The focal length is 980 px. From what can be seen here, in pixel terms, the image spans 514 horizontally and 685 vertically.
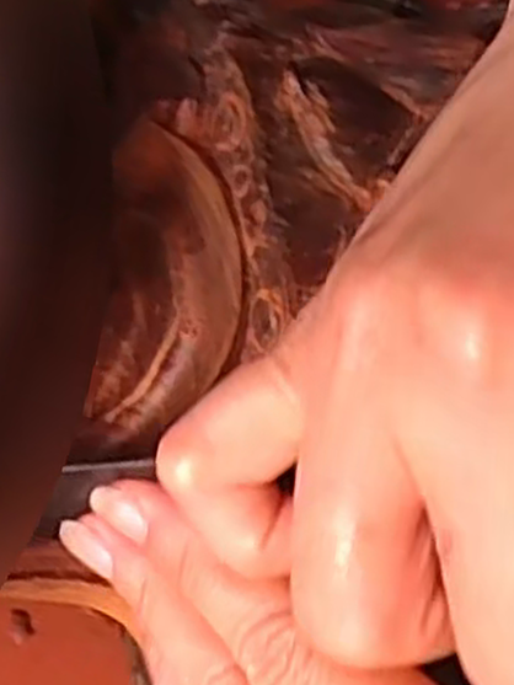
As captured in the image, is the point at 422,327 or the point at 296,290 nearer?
the point at 422,327

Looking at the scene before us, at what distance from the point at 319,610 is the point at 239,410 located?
0.101 feet

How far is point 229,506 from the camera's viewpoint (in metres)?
0.158

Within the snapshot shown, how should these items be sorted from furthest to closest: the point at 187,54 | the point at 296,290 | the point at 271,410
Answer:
1. the point at 187,54
2. the point at 296,290
3. the point at 271,410

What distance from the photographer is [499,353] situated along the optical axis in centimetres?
12.1

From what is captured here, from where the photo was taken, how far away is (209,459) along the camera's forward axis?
155mm

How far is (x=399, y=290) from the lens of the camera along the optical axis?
13.4 centimetres

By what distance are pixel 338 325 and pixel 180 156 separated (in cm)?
10.4

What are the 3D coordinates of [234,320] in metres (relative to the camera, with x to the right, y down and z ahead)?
(-0.005, -0.005, 0.215)

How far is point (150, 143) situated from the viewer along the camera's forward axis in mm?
239

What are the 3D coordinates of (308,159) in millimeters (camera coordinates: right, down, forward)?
(12, -41, 222)

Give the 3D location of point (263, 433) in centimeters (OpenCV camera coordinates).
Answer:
(0.1, 1.4, 15.6)

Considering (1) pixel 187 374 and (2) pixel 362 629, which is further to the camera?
(1) pixel 187 374

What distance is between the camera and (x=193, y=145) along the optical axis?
0.236 meters

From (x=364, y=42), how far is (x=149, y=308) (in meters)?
0.089

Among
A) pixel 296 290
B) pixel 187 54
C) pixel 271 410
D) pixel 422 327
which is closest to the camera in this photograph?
pixel 422 327

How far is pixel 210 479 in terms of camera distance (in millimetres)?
156

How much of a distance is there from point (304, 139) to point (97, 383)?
0.243 feet

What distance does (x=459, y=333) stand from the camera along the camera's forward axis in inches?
4.86

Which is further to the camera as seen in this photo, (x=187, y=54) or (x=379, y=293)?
(x=187, y=54)

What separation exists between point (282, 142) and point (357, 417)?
98 millimetres

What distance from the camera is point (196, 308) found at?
0.733 ft
